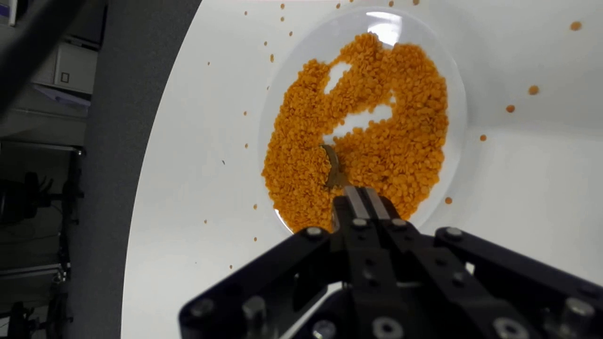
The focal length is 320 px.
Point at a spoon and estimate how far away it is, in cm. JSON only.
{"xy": [336, 179], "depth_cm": 25.2}
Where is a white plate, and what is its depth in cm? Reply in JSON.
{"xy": [390, 22], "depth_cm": 23.2}
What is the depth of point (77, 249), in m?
3.520
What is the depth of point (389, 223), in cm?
12.9
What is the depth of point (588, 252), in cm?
15.9
